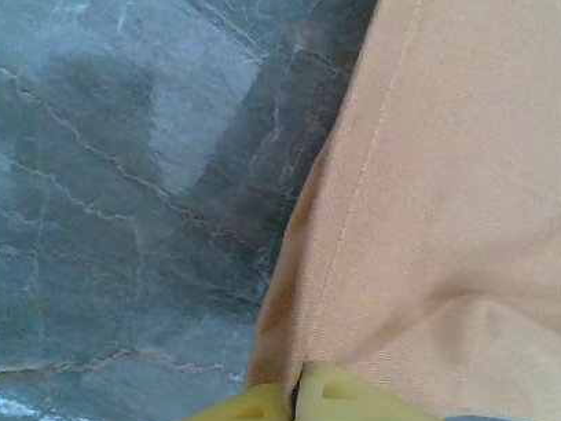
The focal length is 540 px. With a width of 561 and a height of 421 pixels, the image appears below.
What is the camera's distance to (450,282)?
5.89 inches

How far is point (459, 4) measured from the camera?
0.455 ft

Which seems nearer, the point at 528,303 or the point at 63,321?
the point at 63,321

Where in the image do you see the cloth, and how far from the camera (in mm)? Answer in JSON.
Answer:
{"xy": [539, 142], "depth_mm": 152}

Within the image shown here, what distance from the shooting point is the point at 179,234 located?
12.6cm

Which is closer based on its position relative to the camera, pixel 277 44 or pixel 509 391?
pixel 277 44

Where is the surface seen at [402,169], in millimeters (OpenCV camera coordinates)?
(32, -11, 140)

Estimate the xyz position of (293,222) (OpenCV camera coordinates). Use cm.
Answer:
(0.3, 0.3, 13.4)

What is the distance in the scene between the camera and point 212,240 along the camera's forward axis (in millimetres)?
129

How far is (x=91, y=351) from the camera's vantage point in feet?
0.407

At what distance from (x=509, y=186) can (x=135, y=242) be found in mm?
102

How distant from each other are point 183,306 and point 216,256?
14 millimetres

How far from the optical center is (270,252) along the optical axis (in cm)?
13.5

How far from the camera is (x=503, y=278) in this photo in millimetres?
155

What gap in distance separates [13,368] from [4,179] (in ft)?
0.136

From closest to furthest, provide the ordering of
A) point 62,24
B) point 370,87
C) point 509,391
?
point 62,24 < point 370,87 < point 509,391

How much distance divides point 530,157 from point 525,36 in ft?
0.109

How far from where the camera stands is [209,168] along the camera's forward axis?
0.414ft
